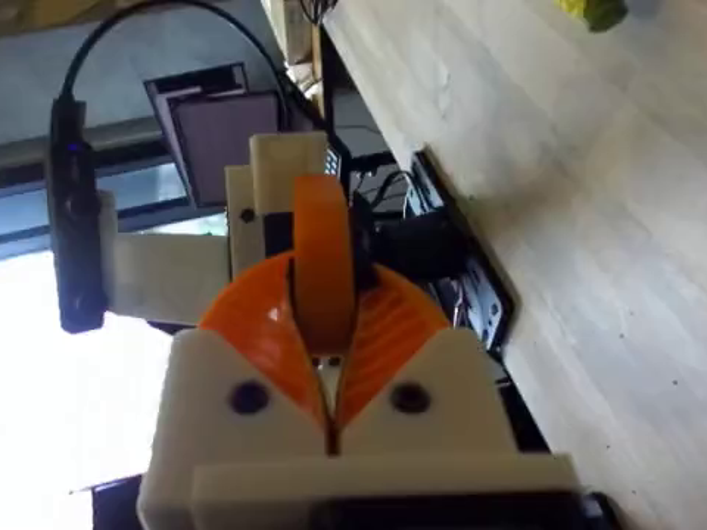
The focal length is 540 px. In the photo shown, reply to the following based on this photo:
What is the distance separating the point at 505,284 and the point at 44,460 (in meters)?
2.287

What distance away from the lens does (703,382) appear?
25.9 cm

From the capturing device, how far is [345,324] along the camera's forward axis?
160 millimetres

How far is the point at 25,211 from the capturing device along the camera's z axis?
115.82 inches

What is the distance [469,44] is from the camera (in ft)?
1.336

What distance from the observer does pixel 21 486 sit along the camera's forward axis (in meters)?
2.049

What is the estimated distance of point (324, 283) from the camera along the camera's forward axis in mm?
161

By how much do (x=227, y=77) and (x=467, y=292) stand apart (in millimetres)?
2114

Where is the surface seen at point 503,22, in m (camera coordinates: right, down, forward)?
(0.097, -0.159, 0.358)

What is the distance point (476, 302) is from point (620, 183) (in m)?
0.199

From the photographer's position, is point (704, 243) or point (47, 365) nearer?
point (704, 243)

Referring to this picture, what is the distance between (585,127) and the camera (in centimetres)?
30.2

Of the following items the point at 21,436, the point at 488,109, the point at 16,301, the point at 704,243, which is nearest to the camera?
the point at 704,243

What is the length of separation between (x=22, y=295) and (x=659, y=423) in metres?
2.880

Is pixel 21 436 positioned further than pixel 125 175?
No

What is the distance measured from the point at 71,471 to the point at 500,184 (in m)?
2.276

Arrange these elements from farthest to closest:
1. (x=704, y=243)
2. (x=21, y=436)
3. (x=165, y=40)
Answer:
(x=165, y=40) → (x=21, y=436) → (x=704, y=243)

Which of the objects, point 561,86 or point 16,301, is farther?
point 16,301

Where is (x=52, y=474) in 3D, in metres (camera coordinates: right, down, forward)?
(-1.199, 0.838, 2.085)

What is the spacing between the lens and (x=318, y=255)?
0.163 meters

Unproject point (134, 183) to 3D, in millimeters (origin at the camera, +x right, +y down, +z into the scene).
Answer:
(-1352, -506, 3249)

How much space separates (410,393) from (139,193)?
3460 mm

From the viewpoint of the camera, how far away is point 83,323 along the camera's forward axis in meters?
0.325
